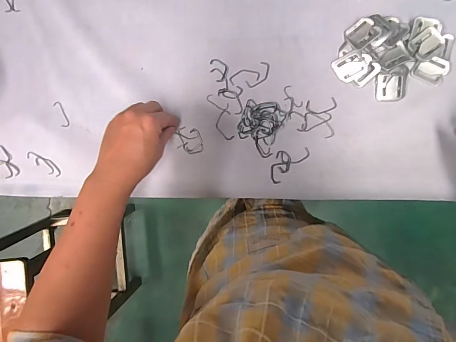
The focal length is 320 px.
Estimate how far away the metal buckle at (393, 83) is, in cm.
42.7
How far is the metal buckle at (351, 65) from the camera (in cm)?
43.3
